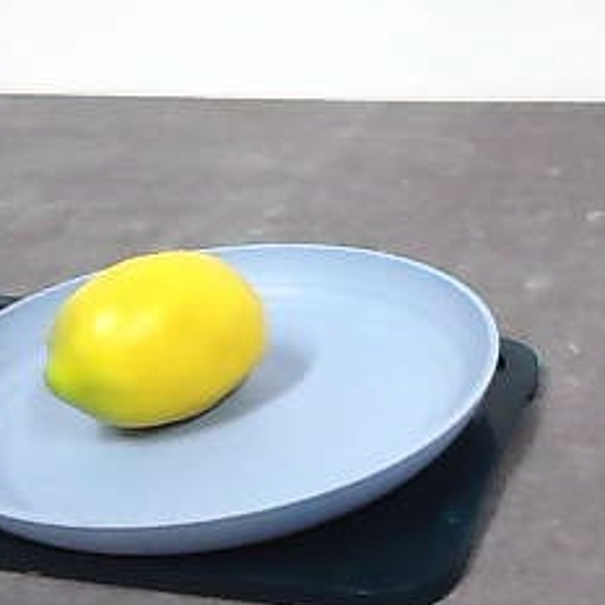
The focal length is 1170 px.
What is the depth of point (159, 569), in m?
0.35
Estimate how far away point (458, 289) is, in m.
0.43
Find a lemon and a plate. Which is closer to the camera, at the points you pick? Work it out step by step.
Lemon: pixel (159, 333), depth ~ 37.8 cm
Plate: pixel (372, 372), depth ~ 42.8 cm
Comparison: 37.8 < 42.8
Closer to the camera: lemon
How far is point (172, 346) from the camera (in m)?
0.38
